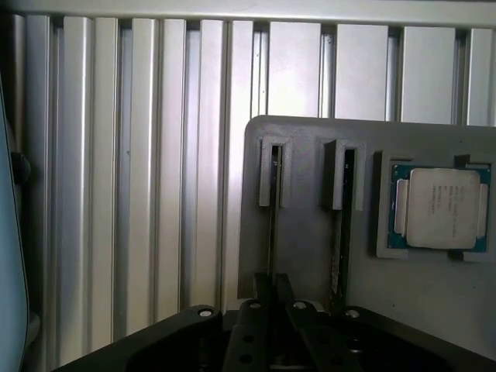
Question: How wide should I open the fingers to get around the processor chip @ x=438, y=208? Roughly is fine.
Answer: 39 millimetres

Question: Tell me the distance from the camera to the ram @ x=273, y=225. Roughly is fine.
Answer: 171 millimetres

Question: Quick check: how far is the grey holder @ x=307, y=233 from the ram @ x=273, y=225? Roughly is fine.
Answer: 20 millimetres

